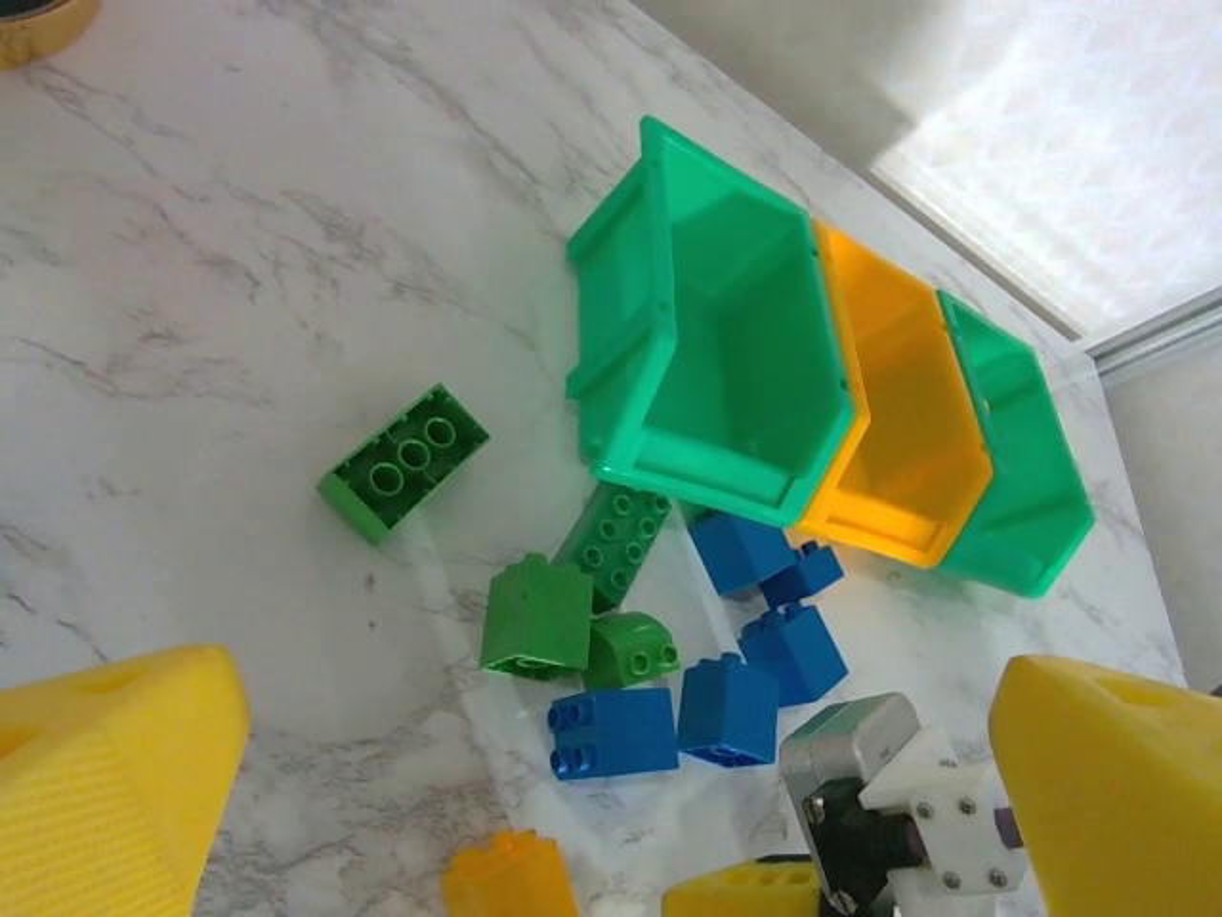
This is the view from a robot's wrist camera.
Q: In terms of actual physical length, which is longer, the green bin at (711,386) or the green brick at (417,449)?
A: The green bin.
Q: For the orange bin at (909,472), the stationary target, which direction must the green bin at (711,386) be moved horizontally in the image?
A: Right.
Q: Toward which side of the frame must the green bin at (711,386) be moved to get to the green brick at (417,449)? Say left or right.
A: Left.
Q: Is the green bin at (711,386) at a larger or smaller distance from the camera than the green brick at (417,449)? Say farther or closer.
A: Farther.
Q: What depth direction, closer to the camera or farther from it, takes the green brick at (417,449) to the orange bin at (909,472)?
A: Farther.
